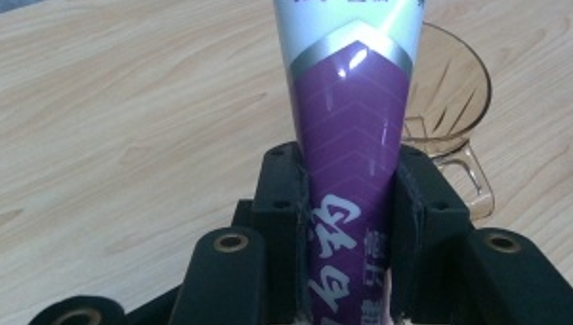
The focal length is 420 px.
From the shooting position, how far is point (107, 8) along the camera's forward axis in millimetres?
365

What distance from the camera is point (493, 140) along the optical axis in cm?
29.3

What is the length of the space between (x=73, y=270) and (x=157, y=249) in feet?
0.15

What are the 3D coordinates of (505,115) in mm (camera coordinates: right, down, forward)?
(165, -35, 306)

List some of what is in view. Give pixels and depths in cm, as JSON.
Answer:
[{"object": "toothpaste tube", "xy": [354, 108], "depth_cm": 8.4}]

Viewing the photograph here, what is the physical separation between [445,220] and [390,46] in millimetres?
35

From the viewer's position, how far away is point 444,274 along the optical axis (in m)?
0.08

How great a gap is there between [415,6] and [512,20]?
351 millimetres

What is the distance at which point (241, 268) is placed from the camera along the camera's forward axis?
6.7cm

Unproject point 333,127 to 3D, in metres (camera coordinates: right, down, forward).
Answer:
(0.010, -0.007, 0.086)

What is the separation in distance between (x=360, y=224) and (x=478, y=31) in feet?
1.09

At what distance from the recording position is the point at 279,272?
3.13 inches

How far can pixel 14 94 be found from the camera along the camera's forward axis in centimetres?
31.1

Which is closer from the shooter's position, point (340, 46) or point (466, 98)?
point (340, 46)

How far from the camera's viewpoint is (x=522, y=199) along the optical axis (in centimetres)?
26.8

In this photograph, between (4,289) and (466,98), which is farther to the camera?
(4,289)

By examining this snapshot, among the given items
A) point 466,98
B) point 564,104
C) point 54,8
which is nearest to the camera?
point 466,98

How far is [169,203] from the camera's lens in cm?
26.5
